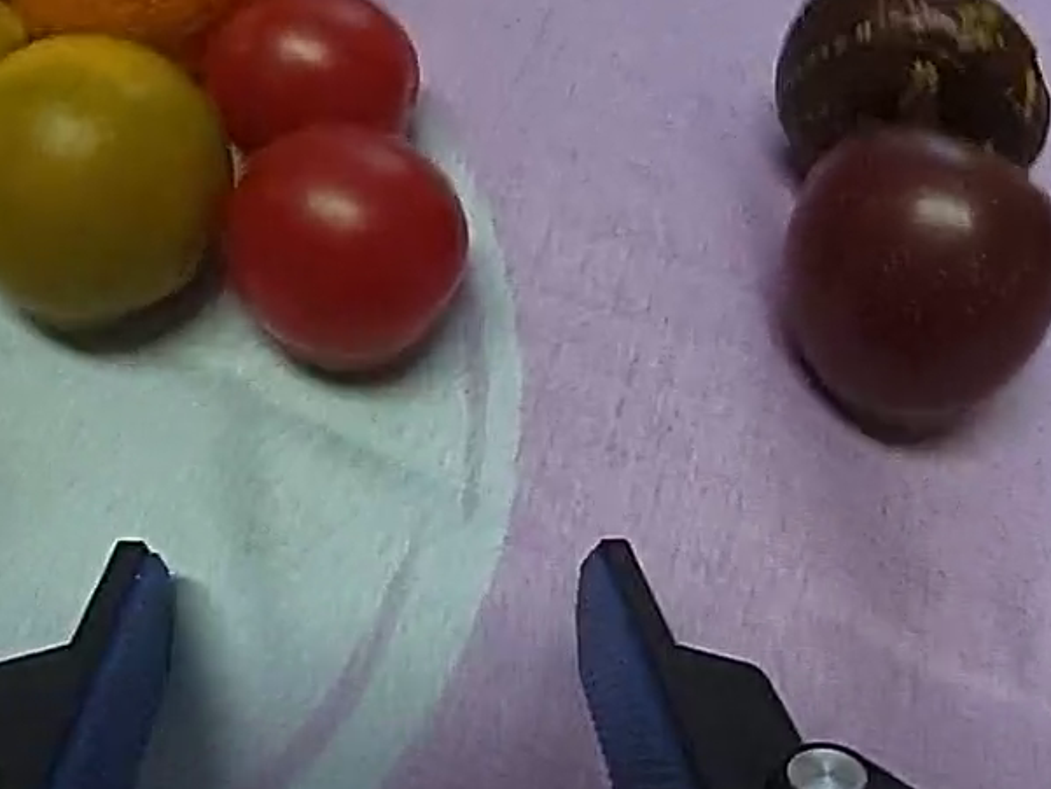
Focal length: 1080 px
Q: Does moving the red tomato seen at (x=347, y=237) a short way to the right in the image take it farther from the dark purple round fruit seen at (x=929, y=261)?
A: no
Q: If this picture were rotated 180 degrees, would the dark purple round fruit seen at (x=929, y=261) end up to the left or right of the red tomato seen at (x=347, y=237)?
A: left
